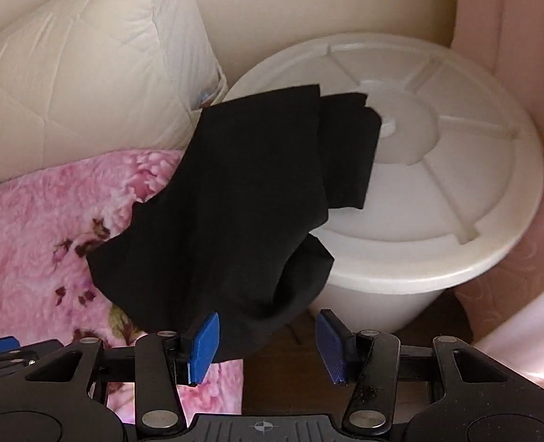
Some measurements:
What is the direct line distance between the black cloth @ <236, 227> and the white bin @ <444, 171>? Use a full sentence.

In the real scene, the black cloth @ <236, 227> and the white bin @ <444, 171> are separated by 276 mm, point to point.

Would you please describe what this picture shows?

A black cloth lies partly on a pink patterned fabric and partly on the lid of a round white container, with a whitish cushion at the upper left and a black gripper with blue fingertips along the bottom edge.

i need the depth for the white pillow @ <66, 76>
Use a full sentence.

The picture puts the white pillow @ <66, 76> at a depth of 453 mm.

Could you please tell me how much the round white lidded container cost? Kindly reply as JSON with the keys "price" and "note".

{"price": null, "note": "The price can't be told from the photo."}

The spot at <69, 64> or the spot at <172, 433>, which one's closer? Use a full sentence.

Checking the spot at <172, 433> against the spot at <69, 64>, the one with less depth is the spot at <172, 433>.

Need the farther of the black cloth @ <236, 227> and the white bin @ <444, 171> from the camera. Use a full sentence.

In terms of distance to the camera, between the black cloth @ <236, 227> and the white bin @ <444, 171> the larger belongs to the white bin.

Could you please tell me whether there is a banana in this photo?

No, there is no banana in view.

